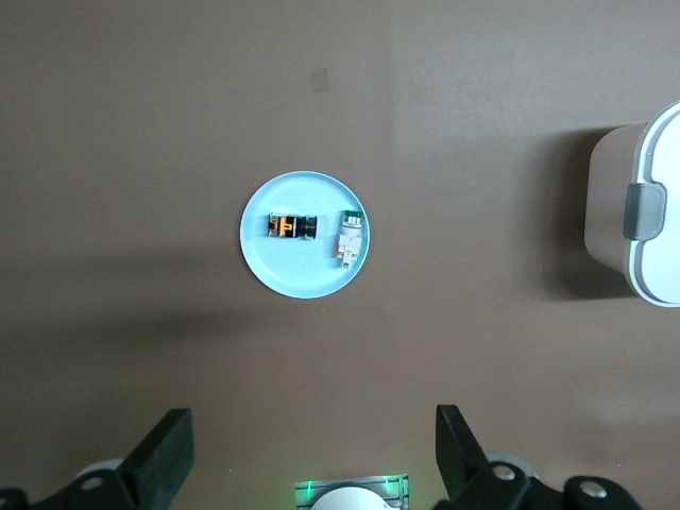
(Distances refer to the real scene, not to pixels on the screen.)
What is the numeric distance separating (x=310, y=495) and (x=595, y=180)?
0.674m

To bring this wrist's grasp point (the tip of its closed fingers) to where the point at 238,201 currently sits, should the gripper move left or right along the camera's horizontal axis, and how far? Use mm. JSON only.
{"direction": "left", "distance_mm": 141}

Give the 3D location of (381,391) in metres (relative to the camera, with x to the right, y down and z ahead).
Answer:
(0.062, 0.214, 0.666)

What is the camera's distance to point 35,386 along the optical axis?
2.122 feet

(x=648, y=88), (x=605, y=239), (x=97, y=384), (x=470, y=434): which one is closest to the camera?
(x=470, y=434)

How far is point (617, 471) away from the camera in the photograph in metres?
0.712

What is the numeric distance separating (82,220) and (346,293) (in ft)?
1.312

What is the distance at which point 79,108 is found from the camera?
55.7cm

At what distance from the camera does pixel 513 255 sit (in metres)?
0.621

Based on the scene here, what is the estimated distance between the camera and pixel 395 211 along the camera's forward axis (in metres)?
0.602

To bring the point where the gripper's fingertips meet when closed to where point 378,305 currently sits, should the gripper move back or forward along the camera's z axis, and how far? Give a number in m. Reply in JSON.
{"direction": "forward", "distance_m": 0.469}

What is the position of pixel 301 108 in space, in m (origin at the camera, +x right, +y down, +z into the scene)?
(-0.058, -0.207, 0.566)

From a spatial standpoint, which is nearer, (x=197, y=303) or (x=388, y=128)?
(x=388, y=128)

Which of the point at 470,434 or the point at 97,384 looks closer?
the point at 470,434

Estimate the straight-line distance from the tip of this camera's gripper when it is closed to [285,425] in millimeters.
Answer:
559

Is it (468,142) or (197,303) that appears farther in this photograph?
(197,303)

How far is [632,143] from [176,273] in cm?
61.8

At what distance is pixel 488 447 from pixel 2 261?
32.19 inches

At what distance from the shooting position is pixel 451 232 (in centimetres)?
61.0

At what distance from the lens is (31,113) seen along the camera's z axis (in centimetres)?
55.7

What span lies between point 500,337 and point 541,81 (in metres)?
0.381

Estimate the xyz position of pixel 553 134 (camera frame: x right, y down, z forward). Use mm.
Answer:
(299, -178, 582)

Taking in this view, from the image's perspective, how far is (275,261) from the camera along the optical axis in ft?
2.006

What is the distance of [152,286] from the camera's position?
616 millimetres

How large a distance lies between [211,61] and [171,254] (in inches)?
10.88

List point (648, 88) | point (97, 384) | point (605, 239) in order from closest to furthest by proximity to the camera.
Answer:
point (605, 239), point (648, 88), point (97, 384)

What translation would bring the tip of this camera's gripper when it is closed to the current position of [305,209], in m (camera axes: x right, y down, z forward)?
(-0.045, -0.134, 0.432)
